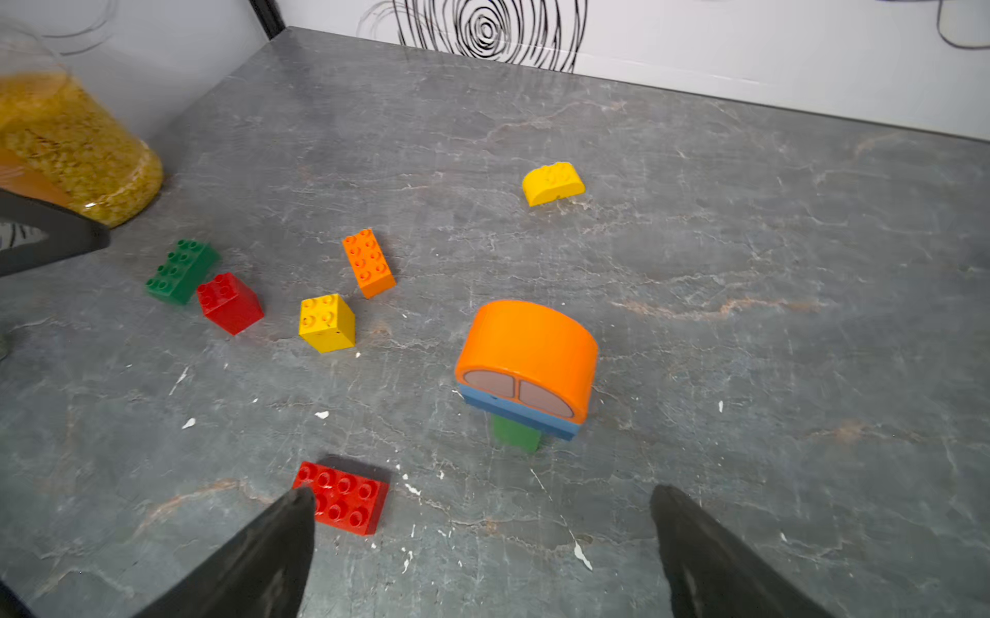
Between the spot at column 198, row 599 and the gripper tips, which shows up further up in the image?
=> the gripper tips
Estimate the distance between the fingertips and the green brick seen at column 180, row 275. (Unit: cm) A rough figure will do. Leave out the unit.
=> 40
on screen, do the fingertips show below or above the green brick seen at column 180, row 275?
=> below
